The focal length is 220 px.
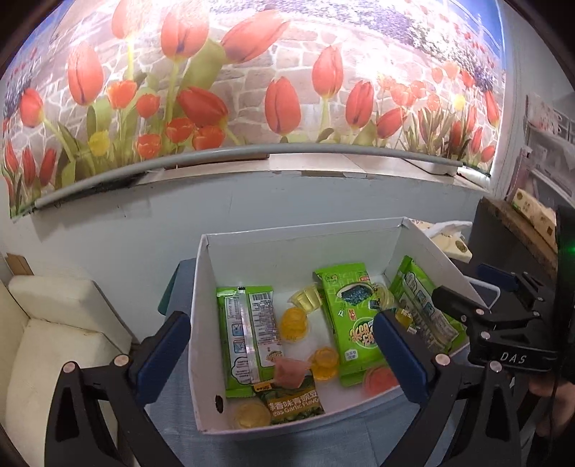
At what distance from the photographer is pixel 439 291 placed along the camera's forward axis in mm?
141

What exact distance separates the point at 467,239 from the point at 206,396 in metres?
0.861

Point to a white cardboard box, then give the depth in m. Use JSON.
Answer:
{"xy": [201, 323], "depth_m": 0.179}

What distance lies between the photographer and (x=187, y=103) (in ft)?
0.889

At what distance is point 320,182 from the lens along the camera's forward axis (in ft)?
1.386

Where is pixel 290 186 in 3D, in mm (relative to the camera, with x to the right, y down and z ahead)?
(13, -120, 420)

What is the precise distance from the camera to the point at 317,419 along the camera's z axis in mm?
104

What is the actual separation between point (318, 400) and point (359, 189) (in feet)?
1.305

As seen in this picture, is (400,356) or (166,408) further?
(166,408)

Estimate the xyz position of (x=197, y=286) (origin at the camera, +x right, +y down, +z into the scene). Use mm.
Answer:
(-78, 34, 187)

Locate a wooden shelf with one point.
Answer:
(528, 230)

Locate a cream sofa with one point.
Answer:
[43,323]

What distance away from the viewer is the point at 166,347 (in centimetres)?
8.0

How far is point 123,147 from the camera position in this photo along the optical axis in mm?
279

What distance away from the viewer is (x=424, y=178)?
45.2 cm

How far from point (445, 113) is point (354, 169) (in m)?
0.298

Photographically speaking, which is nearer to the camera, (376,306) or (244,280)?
(376,306)

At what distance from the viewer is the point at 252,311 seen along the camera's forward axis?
275 mm

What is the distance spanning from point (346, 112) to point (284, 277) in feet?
1.016

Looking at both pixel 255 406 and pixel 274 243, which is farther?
pixel 274 243
